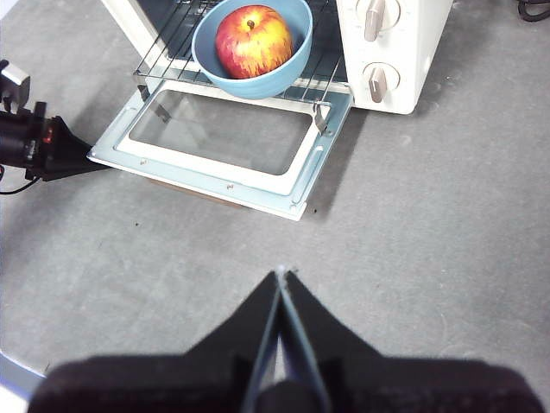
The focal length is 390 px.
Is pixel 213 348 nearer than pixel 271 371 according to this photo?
Yes

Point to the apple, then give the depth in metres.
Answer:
(252,41), 0.357 metres

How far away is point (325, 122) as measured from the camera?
42.3 cm

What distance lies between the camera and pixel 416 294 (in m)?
0.36

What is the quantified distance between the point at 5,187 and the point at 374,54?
1.748 ft

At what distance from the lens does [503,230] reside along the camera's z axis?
362mm

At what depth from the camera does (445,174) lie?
0.40 meters

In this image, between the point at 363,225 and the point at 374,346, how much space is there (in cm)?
11.8

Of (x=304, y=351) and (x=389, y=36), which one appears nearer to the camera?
(x=304, y=351)

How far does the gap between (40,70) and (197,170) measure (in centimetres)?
44.8

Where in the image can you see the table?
(414,215)

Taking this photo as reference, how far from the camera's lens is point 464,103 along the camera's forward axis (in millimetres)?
436

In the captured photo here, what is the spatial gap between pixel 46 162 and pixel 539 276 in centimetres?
52.2

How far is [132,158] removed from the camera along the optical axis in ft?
1.54

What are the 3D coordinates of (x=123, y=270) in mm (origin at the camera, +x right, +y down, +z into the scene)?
(-174, 73, 452)

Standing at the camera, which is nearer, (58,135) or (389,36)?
(389,36)

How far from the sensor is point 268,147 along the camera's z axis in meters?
0.48

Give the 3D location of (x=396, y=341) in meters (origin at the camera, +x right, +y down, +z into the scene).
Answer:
(0.107, 0.119, 0.343)

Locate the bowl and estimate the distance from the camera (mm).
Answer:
[259, 81], 350 mm

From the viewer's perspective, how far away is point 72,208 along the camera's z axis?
516 mm
